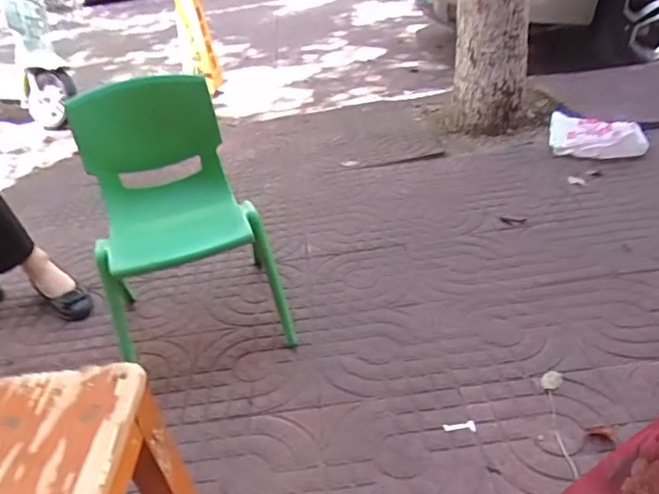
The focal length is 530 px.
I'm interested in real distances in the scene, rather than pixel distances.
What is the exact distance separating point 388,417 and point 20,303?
0.918 metres

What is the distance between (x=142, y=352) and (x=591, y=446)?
819 millimetres

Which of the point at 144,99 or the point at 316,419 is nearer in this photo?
the point at 316,419

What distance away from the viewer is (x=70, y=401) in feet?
1.522

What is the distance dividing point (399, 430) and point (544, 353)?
0.311 meters

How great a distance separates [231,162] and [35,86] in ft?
4.085

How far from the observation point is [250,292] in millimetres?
1207

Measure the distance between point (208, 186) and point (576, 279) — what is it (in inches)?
30.98

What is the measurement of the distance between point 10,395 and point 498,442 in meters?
0.663

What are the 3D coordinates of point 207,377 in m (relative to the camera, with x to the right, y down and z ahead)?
(-0.229, 0.246, 0.999)

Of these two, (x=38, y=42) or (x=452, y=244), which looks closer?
(x=452, y=244)

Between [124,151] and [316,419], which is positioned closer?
[316,419]

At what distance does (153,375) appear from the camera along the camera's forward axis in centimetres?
102.1

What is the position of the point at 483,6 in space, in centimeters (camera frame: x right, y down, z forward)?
(48.7, -76.4, 168.2)

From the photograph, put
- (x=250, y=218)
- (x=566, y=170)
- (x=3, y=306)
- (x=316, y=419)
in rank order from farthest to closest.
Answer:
1. (x=566, y=170)
2. (x=3, y=306)
3. (x=250, y=218)
4. (x=316, y=419)

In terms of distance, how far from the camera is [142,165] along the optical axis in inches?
41.81

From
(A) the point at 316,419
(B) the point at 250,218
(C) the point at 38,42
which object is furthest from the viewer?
(C) the point at 38,42

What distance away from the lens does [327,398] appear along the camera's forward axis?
0.923m

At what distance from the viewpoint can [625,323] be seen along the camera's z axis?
3.257ft

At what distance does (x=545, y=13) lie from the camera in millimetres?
2300

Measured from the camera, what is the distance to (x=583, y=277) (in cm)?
111.4

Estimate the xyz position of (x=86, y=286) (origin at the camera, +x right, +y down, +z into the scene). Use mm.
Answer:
(-588, 95, 1285)

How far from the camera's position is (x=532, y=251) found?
1.208 metres
